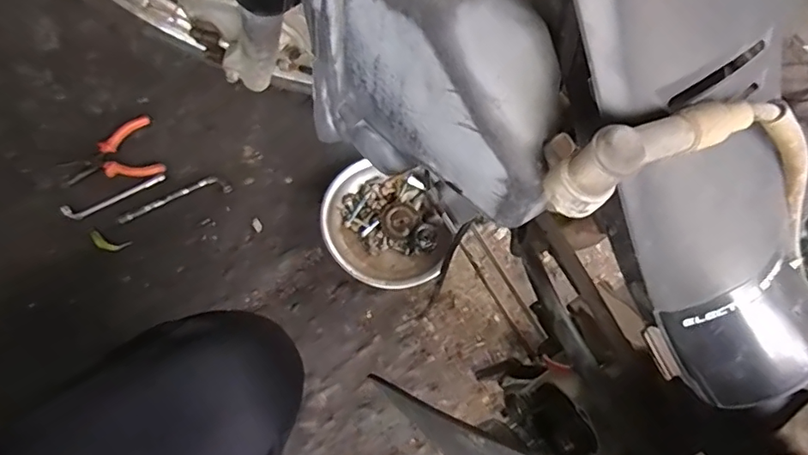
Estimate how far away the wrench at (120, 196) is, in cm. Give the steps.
Edges: (62, 214), (165, 179)
Physical size parallel to the image plane ≈ 16.8 cm
Size in pixels = √((165 − 62)² + (214 − 179)²) = 109 px
Focal length ≈ 520 px
Distance from the camera = focal length × physical size ÷ size in pixels = 520 × 16.8 ÷ 109 = 80.1 cm
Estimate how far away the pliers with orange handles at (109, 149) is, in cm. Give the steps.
Edges: (67, 176), (150, 123)
Physical size parallel to the image plane ≈ 15.7 cm
Size in pixels = √((150 − 67)² + (176 − 123)²) = 98 px
Distance from the camera = focal length × physical size ÷ size in pixels = 520 × 15.7 ÷ 98 = 83.3 cm
